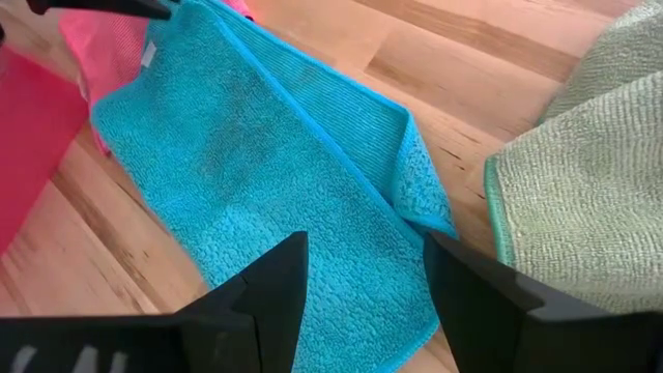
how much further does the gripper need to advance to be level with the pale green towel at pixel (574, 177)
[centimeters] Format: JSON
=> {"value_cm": 3.5}
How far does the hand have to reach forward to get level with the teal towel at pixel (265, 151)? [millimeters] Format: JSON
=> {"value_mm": 135}
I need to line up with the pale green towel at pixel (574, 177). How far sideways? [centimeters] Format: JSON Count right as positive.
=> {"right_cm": 8.8}
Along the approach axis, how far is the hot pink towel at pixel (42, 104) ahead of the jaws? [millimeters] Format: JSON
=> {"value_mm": 195}
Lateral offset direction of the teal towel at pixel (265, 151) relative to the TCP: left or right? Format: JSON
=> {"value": "left"}
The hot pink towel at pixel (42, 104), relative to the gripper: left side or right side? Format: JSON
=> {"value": "left"}
